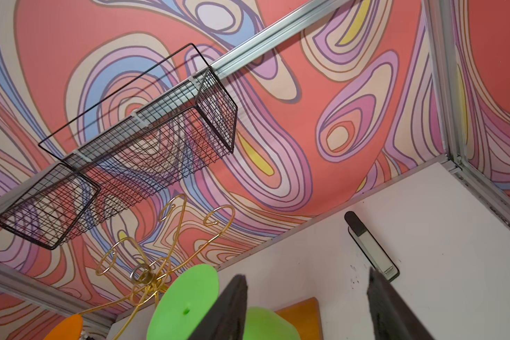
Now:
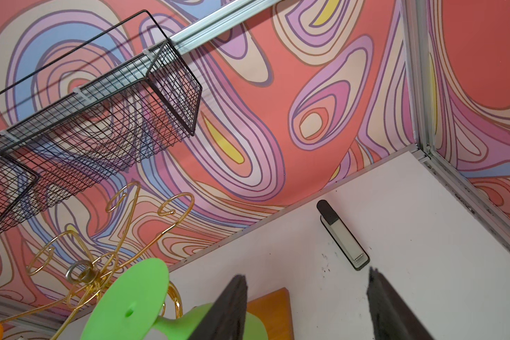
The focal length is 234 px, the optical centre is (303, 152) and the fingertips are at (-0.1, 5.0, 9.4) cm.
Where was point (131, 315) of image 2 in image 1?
[188, 313]
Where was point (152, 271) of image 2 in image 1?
[204, 276]
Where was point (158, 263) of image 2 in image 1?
[209, 269]
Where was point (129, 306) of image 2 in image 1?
[186, 305]
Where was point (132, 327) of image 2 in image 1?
[189, 324]
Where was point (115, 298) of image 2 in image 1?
[173, 298]
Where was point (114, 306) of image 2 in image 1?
[173, 305]
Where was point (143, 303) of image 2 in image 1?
[197, 303]
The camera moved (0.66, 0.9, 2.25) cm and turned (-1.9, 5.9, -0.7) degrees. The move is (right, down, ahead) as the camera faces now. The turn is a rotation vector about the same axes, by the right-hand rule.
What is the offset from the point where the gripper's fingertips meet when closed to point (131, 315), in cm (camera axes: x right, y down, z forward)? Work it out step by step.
Same point in image 1: (188, 313)
Lens distortion: small
Corrected for the turn = (188, 313) rotated by (1.9, -5.9, 0.7) degrees = (157, 309)
Parallax in x = 157 - 131 = 26 px
Pixels from centre = 157 - 303 = -146 px
Depth = (focal length * move right - pixels from centre * move ahead) / parallax = (234 * 0.66 - (-146) * 2.25) / 26 = (154.44 - (-328.5)) / 26 = 482.94 / 26 = 18.6 cm
Right of the camera ~ -13.7 cm
Down from the camera ~ 12.1 cm
From the fingertips = (right, down, depth) - fingertips = (-13.7, 12.1, 18.6) - (-0.1, 5.0, 9.4) = (-13.6, 7.1, 9.2) cm
Between the fingers? no
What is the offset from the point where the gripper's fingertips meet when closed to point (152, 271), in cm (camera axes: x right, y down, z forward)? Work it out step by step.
Same point in image 1: (204, 276)
Lens distortion: small
Corrected for the turn = (204, 276) rotated by (1.9, -5.9, 0.7) degrees = (175, 271)
Parallax in x = 175 - 152 = 23 px
Pixels from centre = 175 - 303 = -128 px
Depth = (focal length * move right - pixels from centre * move ahead) / parallax = (234 * 0.66 - (-128) * 2.25) / 23 = (154.44 - (-288)) / 23 = 442.44 / 23 = 19.2 cm
Right of the camera ~ -12.4 cm
Down from the camera ~ 9.1 cm
From the fingertips = (right, down, depth) - fingertips = (-12.4, 9.1, 19.2) - (-0.1, 5.0, 9.4) = (-12.3, 4.1, 9.8) cm
Between the fingers? no
